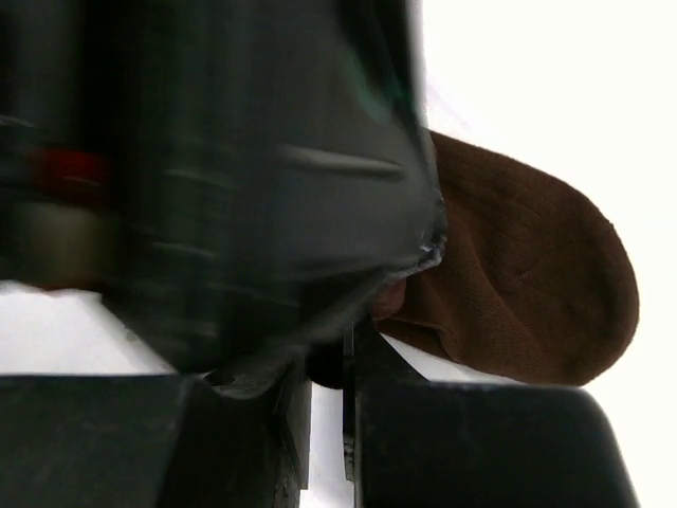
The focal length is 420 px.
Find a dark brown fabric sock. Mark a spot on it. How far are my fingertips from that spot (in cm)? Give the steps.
Where the fingertips would meet: pixel (332, 303), depth ~ 14.9 cm
Dark brown fabric sock: pixel (530, 301), depth ~ 14.8 cm
Ahead = object depth - fingertip depth = 14.8 - 14.9 = -0.1 cm
Right of the fingertips ~ 7.1 cm
Down from the fingertips ~ -0.1 cm
Total distance = sqrt(ahead**2 + right**2 + down**2) = sqrt((-0.1)**2 + 7.1**2 + (-0.1)**2) = 7.1 cm
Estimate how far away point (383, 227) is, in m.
0.08
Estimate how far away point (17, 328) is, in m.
0.17
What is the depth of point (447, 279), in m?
0.15
